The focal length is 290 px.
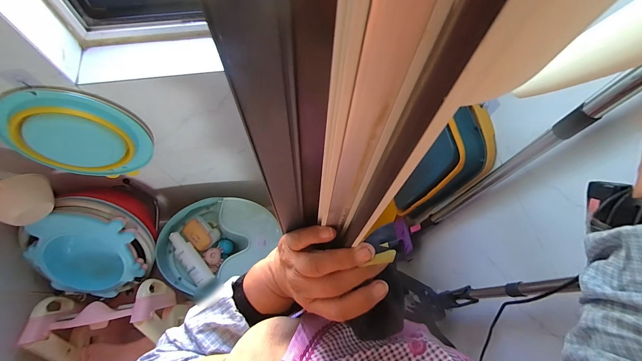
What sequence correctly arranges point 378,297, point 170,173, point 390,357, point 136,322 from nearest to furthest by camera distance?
point 378,297 → point 390,357 → point 136,322 → point 170,173

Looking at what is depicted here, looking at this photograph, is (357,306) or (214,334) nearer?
(357,306)

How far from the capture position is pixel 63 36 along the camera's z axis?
60.5 centimetres

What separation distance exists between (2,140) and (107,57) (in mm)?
307

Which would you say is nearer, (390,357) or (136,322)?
(390,357)

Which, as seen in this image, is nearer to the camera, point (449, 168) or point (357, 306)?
point (357, 306)

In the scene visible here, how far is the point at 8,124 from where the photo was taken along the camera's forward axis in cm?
61.3

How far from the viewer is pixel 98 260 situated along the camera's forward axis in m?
0.958

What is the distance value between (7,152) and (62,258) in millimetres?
368

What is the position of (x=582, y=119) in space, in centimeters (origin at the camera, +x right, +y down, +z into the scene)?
(35.2, -8.2, 38.6)

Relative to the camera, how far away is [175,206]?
120.2 centimetres

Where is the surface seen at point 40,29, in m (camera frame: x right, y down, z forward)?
(-0.540, -0.290, 0.551)

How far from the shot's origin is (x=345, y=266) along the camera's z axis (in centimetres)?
23.0

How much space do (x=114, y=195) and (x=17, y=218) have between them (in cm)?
26.7

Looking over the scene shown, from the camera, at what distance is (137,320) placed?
87.4 cm

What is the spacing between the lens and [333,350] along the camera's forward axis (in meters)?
0.295

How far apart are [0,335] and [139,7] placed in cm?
121.5

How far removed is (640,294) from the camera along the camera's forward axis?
0.774 ft

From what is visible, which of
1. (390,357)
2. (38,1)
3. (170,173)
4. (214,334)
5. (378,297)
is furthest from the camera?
(170,173)

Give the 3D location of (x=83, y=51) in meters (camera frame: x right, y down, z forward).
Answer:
(-0.546, -0.298, 0.659)

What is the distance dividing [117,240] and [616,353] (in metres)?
1.101

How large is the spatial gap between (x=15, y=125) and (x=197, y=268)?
63.5 centimetres

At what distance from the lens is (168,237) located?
3.397 ft
